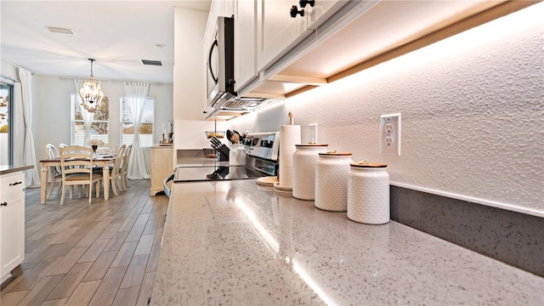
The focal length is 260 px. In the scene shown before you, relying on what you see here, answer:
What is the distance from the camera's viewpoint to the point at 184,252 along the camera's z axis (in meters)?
0.49

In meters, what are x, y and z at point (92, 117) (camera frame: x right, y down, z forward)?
(-4.31, -0.84, 6.27)

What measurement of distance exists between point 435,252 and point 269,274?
34 cm

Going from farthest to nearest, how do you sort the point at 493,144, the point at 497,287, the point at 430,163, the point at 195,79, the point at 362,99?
1. the point at 195,79
2. the point at 362,99
3. the point at 430,163
4. the point at 493,144
5. the point at 497,287

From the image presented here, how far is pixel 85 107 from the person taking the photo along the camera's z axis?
16.3 feet

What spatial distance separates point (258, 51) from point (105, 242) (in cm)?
253

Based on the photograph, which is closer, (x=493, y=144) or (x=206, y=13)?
(x=493, y=144)

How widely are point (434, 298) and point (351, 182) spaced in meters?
0.36

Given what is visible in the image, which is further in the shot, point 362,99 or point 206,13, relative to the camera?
point 206,13

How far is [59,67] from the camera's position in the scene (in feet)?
17.7

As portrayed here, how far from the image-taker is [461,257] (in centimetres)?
49

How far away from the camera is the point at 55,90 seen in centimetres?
617

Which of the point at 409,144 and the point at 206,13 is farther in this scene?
the point at 206,13

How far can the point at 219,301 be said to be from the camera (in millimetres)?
337

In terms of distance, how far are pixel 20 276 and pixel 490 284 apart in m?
2.66

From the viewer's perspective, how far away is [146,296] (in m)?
1.64

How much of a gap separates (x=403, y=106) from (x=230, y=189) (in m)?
0.74

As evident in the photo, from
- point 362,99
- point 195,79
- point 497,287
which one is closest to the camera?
point 497,287

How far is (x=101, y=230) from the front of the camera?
9.31ft

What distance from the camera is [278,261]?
45 centimetres

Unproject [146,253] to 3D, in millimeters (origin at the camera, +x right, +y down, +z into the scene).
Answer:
(-1104, 887, 2305)

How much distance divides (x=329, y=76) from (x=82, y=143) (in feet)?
23.7

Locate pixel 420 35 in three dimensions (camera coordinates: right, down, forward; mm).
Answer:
(351, -279, 620)
